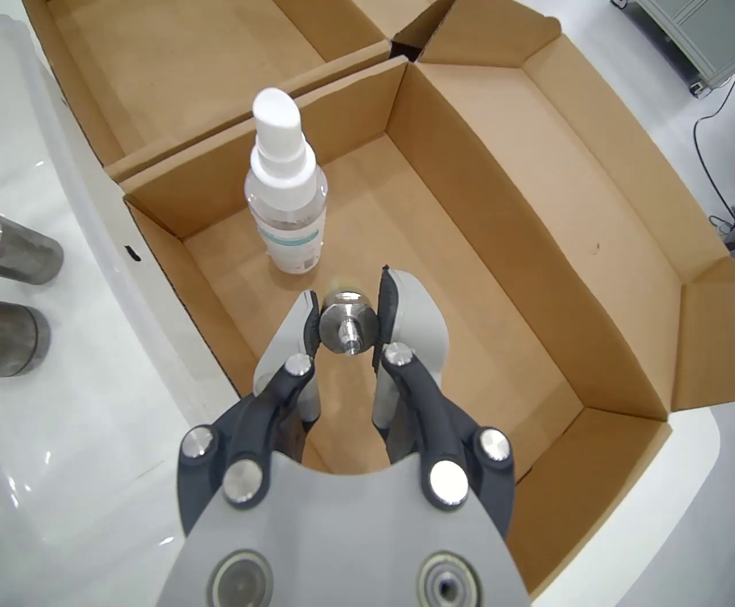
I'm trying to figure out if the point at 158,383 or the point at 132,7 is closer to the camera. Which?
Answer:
The point at 158,383.
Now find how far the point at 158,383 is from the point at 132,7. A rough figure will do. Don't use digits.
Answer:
Fourteen inches.
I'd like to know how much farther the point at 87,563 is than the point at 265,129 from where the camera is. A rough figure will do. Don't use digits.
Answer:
Three inches.
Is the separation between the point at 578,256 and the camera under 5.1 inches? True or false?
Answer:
False.
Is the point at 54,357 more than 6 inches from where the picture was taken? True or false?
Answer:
True.
